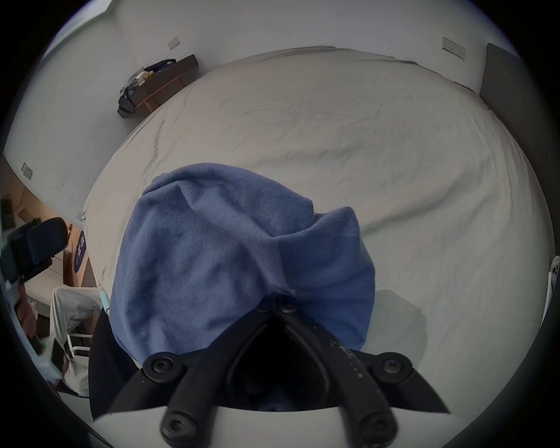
Query: depth of the point at (334, 112)
(Unit: inches) Round it. Spell it out.
Result: nine inches
Query: depth of the point at (195, 173)
(Unit: inches) Round it. Spell it out.
Result: four inches
Query: depth of the point at (364, 180)
(Unit: inches) Round it. Spell it out.
Result: six inches
Query: depth of the point at (215, 138)
(Unit: inches) Round it. Spell it out.
Result: ten inches
Query: depth of the point at (358, 302)
(Unit: inches) Round it. Spell it out.
Result: four inches
Query: depth of the point at (328, 229)
(Unit: inches) Round it. Spell it out.
Result: three inches
Query: How far does the point at (364, 192) lie from the point of view of this shot, in inches? Round it. Spell it out.
Result: six inches
